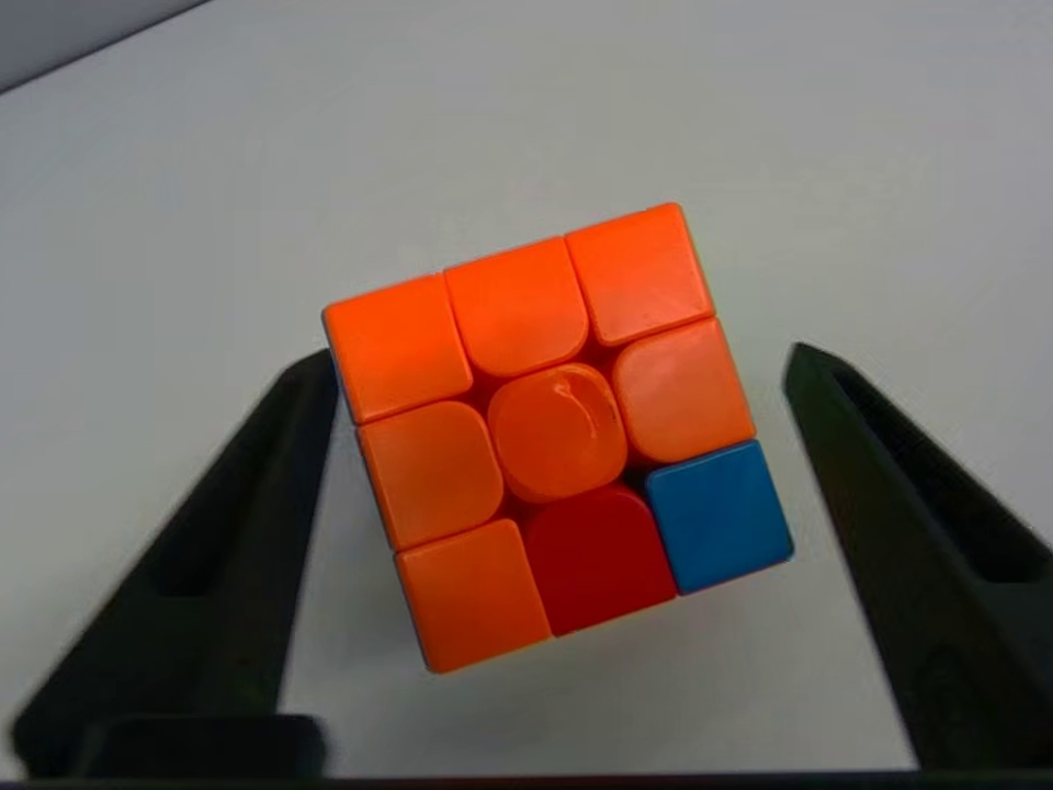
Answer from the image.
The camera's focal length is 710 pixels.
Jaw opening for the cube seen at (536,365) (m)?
0.055 m wide.

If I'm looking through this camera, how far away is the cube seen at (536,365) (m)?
0.104 m.

